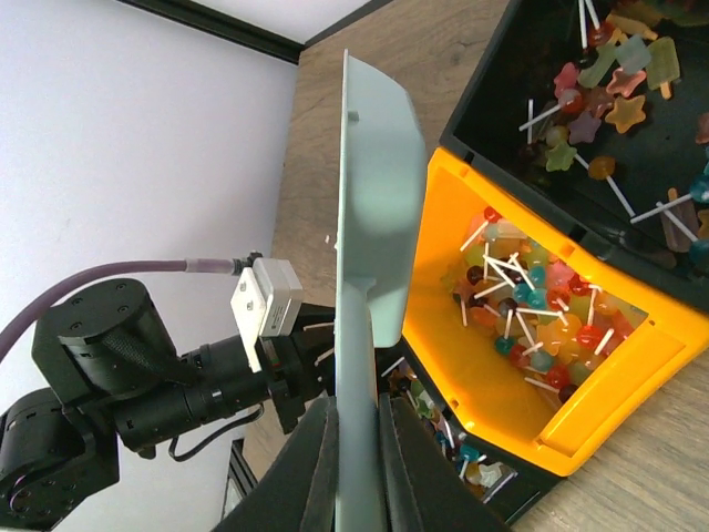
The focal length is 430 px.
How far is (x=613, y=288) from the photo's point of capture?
0.197 m

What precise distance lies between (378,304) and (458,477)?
78mm

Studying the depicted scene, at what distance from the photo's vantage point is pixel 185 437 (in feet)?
2.563

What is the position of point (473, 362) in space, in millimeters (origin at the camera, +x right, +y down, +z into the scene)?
(83, 66, 296)

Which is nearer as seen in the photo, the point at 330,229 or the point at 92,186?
the point at 330,229

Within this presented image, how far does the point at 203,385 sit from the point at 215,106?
0.549 metres

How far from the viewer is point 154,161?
68.0cm

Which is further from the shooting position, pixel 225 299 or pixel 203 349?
pixel 225 299

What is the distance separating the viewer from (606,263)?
198mm

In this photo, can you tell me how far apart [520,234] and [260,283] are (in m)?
0.187

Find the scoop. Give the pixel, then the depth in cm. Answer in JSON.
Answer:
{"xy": [371, 211], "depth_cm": 11.4}

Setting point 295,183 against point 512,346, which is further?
point 295,183

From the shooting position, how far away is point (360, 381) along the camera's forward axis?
90 millimetres

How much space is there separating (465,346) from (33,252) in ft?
2.047

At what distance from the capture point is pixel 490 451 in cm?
25.6

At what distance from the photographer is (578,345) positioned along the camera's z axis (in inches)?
10.43

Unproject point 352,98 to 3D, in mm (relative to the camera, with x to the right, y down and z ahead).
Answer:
(0, -48, 123)

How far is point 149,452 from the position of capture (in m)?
0.322
